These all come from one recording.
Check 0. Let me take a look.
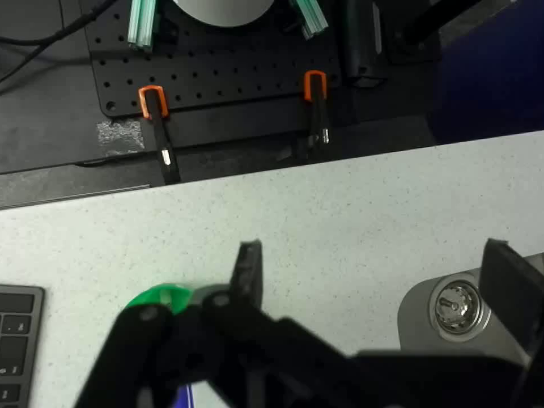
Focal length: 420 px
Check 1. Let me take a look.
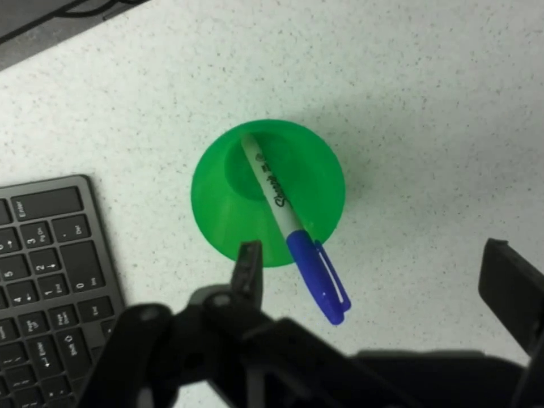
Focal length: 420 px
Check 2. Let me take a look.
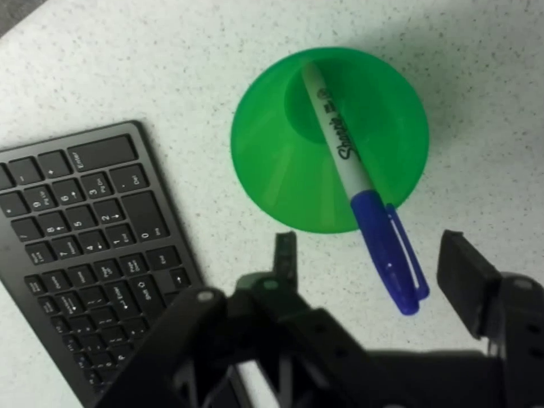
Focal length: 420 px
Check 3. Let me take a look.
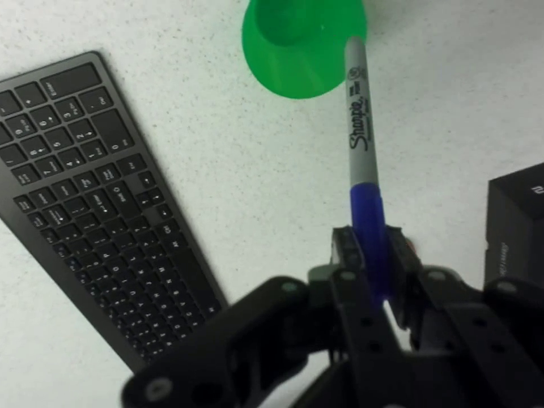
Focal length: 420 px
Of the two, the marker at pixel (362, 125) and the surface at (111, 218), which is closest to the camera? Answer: marker at pixel (362, 125)
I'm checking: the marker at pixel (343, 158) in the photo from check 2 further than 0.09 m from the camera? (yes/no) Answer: Yes.
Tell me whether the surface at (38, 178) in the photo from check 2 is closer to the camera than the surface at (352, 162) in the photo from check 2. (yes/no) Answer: No.
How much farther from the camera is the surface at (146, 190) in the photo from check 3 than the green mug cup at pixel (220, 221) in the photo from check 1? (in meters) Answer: 0.138
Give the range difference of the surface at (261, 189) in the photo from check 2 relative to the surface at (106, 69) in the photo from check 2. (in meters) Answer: -0.051
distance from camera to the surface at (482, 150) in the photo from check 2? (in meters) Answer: 0.233
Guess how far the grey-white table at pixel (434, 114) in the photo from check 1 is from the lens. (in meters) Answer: 0.283
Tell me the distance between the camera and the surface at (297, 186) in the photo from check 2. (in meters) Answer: 0.211
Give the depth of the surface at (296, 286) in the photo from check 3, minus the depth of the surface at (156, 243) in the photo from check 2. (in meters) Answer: -0.167
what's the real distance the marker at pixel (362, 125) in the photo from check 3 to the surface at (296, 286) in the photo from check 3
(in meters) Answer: 0.104
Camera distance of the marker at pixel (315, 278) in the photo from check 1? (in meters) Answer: 0.198
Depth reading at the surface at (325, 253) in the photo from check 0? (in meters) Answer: 0.441
